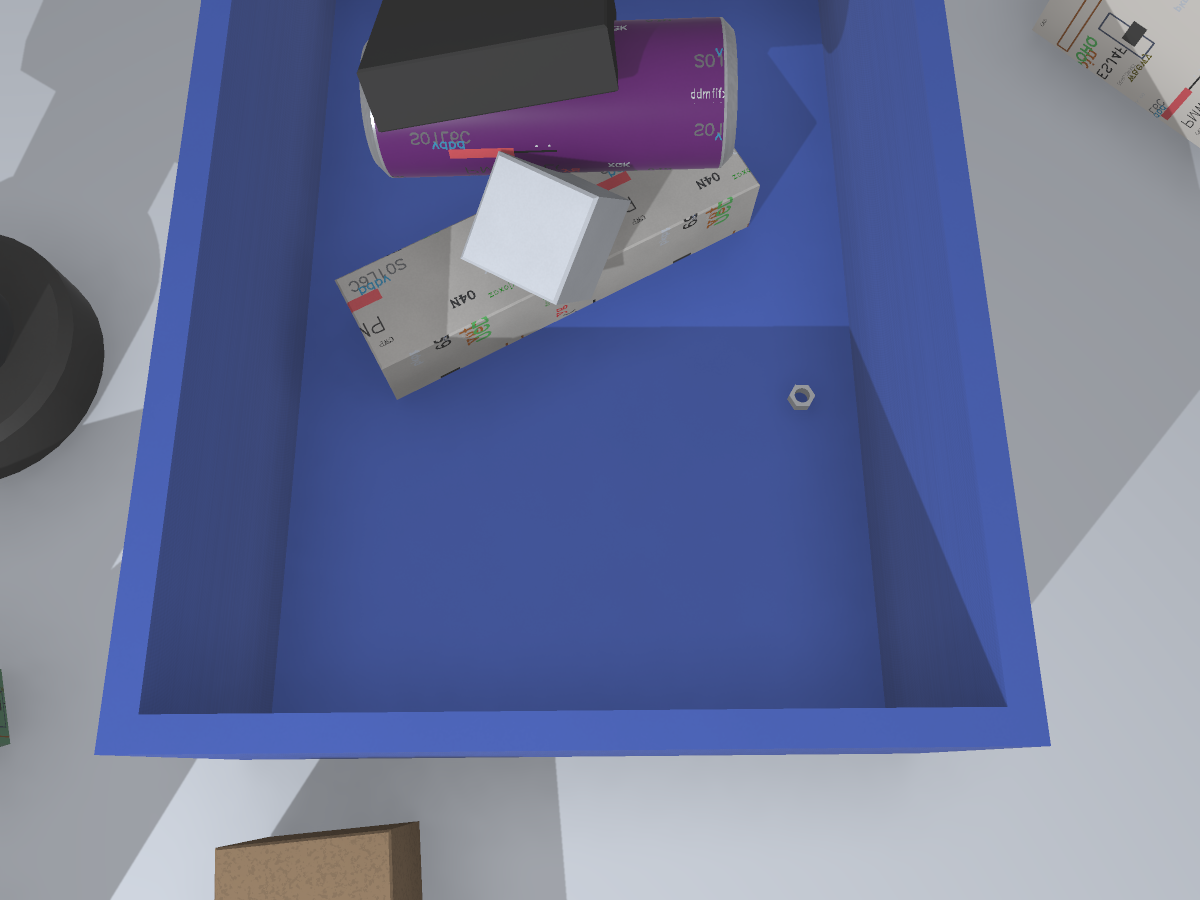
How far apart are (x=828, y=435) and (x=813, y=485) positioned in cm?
2.3

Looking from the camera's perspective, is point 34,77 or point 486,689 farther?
point 34,77

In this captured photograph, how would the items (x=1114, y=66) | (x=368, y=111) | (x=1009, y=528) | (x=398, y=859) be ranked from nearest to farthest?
(x=1009, y=528)
(x=398, y=859)
(x=368, y=111)
(x=1114, y=66)

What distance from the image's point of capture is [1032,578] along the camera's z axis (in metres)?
0.406

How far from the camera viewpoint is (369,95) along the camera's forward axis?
1.102 ft

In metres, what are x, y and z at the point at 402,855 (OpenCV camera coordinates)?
(-0.067, 0.138, 0.336)

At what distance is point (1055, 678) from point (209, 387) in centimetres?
33.6

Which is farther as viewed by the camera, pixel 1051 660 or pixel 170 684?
pixel 1051 660

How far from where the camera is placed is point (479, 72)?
33.0 centimetres

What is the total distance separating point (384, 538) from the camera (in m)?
0.406

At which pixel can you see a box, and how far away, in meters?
(484, 57), 0.326 meters

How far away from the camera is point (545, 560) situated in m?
0.404

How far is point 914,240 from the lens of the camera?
349 mm

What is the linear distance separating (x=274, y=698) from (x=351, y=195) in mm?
225

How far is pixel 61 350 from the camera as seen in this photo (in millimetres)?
398

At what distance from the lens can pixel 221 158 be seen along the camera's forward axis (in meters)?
0.335

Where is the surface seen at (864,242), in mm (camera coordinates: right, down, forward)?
(110, -86, 412)

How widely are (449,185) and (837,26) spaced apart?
0.193 meters
